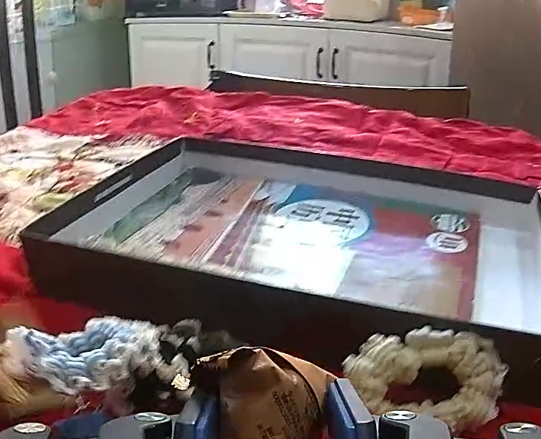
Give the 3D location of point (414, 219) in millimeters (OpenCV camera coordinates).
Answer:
(111, -1, 415)

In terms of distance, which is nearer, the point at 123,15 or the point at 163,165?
the point at 163,165

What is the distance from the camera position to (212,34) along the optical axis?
2.073 metres

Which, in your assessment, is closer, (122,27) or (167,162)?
(167,162)

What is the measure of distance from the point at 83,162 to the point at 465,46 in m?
1.173

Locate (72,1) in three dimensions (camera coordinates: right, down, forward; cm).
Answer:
(-81.3, -90.9, 204.5)

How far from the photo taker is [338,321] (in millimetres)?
258

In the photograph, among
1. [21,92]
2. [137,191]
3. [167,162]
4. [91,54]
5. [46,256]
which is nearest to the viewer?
[46,256]

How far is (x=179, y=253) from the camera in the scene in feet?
1.207

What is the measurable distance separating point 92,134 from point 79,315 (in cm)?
39.4

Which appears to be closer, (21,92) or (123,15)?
(21,92)

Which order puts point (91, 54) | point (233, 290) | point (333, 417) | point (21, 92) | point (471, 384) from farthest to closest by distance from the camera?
1. point (91, 54)
2. point (21, 92)
3. point (233, 290)
4. point (471, 384)
5. point (333, 417)

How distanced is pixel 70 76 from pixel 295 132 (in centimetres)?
179.0

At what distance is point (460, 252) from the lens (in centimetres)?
37.1

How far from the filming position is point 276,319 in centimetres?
27.1

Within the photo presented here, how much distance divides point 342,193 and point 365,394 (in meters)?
0.256

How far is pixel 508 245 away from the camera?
14.93 inches

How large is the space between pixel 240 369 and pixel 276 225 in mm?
281

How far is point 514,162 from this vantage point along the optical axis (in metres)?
0.570

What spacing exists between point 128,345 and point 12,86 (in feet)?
6.622

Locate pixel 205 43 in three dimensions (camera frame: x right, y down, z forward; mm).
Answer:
(-255, -701, 2102)

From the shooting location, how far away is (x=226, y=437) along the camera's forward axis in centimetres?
12.4

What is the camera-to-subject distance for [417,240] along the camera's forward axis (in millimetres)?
386
